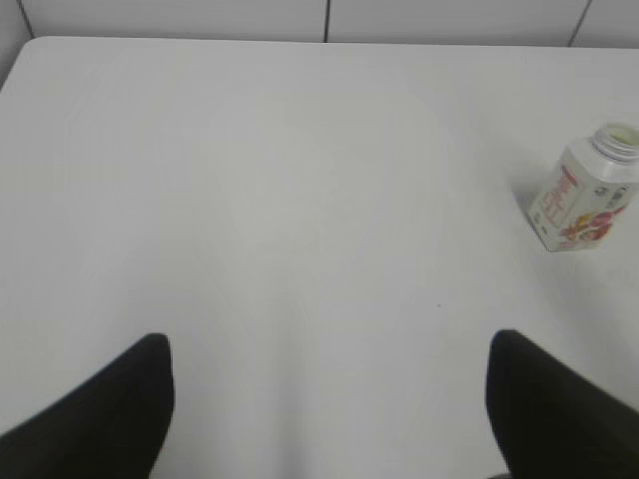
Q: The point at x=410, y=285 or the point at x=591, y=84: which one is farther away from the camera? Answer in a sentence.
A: The point at x=591, y=84 is the more distant one.
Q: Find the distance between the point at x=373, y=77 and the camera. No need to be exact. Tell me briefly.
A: Estimated at 65 cm.
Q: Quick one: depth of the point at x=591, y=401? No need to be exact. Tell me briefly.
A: Roughly 8 cm.
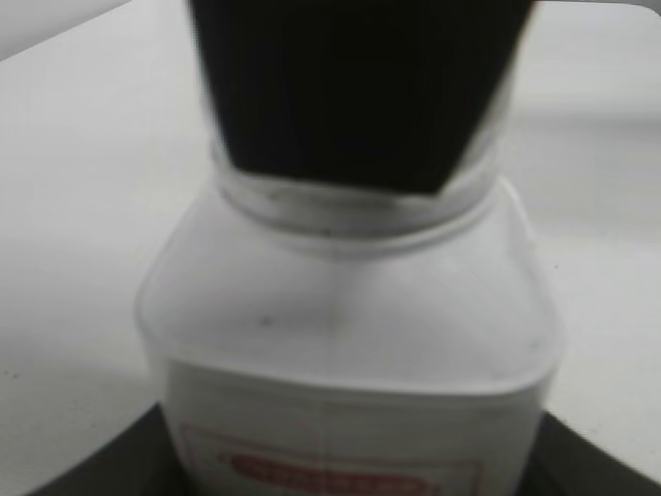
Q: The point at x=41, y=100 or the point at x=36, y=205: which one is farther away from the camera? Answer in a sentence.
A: The point at x=41, y=100 is the more distant one.
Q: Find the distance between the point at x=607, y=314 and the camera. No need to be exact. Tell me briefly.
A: Estimated at 18 cm.
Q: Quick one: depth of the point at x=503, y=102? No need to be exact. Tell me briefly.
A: Roughly 32 cm.
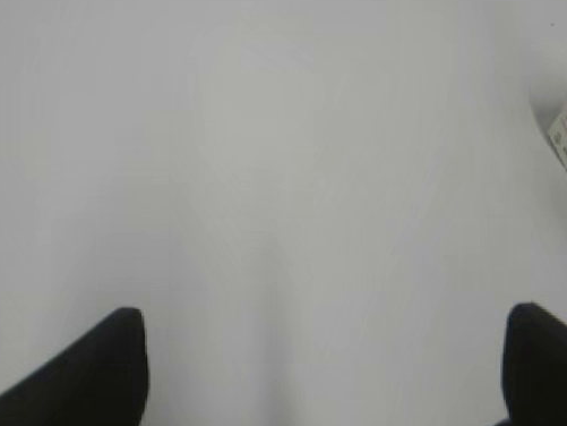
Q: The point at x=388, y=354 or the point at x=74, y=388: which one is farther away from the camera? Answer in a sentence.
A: The point at x=388, y=354 is the more distant one.
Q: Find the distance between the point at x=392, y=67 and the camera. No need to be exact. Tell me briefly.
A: Estimated at 54 cm.
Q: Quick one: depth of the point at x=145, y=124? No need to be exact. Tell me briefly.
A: Roughly 49 cm.
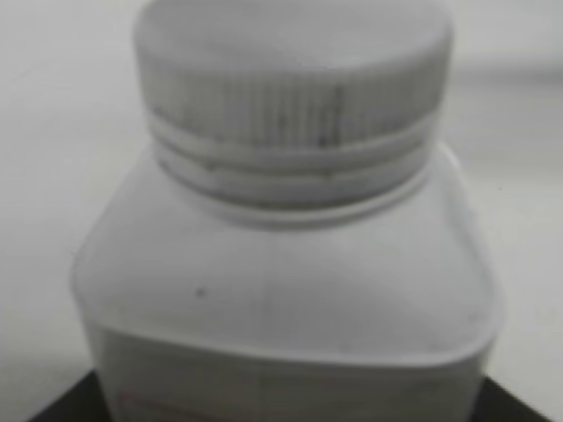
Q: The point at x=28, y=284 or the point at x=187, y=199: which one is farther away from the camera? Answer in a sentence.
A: The point at x=187, y=199 is the more distant one.
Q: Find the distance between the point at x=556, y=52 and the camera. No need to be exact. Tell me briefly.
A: Estimated at 33 cm.
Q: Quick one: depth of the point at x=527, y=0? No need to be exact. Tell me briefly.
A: Roughly 42 cm.
